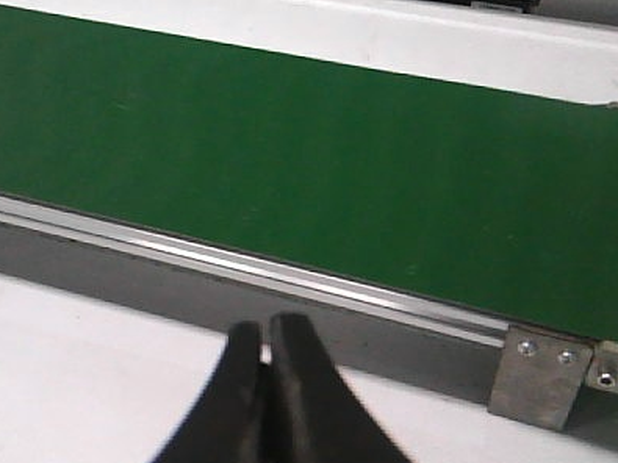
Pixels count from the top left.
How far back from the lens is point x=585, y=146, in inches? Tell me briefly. Point x=585, y=146 sits 15.3 in from the camera.
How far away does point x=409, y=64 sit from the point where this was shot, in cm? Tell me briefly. Point x=409, y=64 sits 54.0 cm from the camera.
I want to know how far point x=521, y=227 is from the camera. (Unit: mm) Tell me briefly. The range from the camera to point x=521, y=227 is 353 mm.
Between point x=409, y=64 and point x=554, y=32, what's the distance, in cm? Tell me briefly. The distance of point x=409, y=64 from point x=554, y=32 is about 11.3 cm.
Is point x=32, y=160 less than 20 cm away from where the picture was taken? No.
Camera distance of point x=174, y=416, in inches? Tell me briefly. The camera is separated from point x=174, y=416 by 14.4 in.
